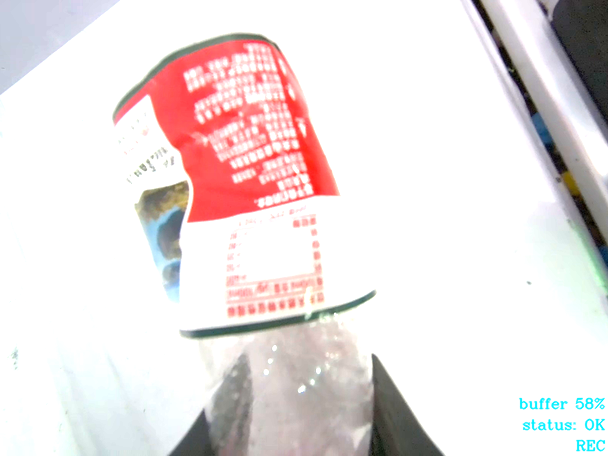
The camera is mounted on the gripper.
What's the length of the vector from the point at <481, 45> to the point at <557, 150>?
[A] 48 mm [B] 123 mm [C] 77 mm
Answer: A
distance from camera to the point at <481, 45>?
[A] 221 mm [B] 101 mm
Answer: B
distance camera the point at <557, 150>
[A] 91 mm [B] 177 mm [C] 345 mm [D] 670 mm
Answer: A
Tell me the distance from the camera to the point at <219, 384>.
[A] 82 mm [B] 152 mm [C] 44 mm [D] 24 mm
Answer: A
